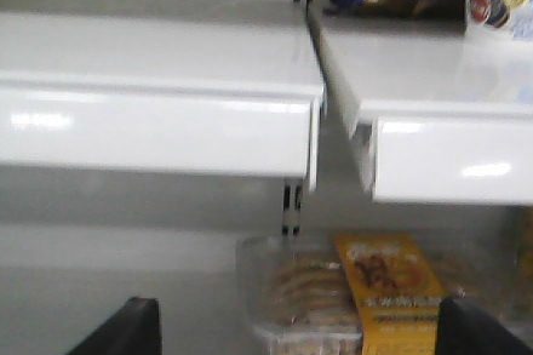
How far the fingers are from the yellow label near (399, 292)? In metres, please.
Answer:
about 0.355 metres
